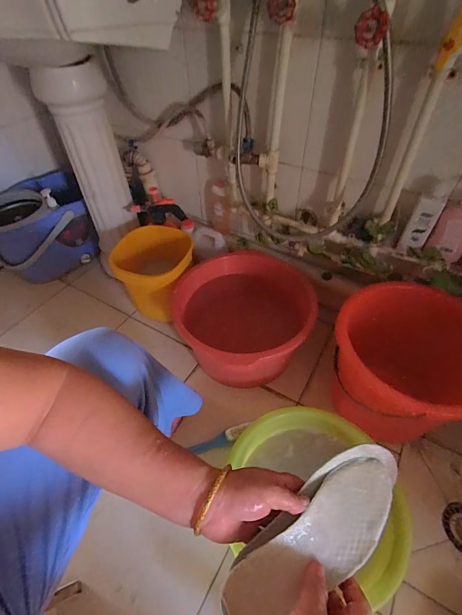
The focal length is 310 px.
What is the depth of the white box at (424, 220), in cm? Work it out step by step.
Edge pixels: (432, 196), (405, 252)
True size ≈ 13.1 cm
Size in pixels = √((432 - 405)² + (252 - 196)²) = 62 px
Depth = focal length × true size / size in pixels = 310 × 13.1 / 62 = 65.5 cm
